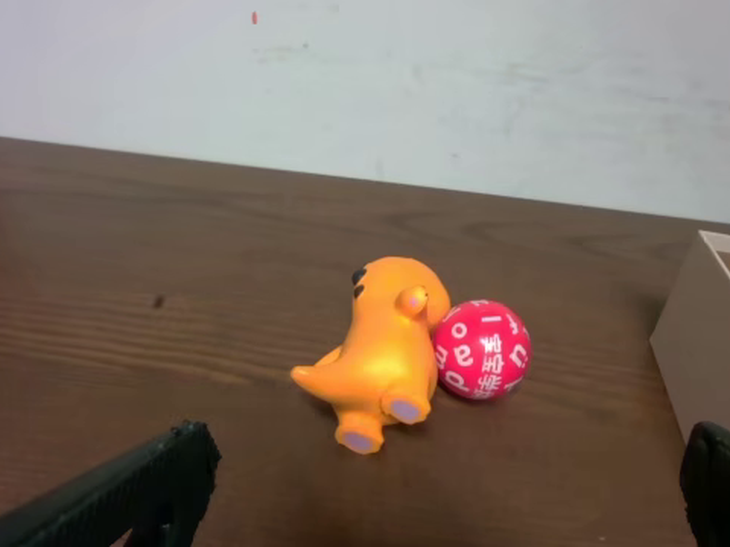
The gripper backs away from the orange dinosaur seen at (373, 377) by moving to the right.
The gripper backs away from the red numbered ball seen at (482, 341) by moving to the left.
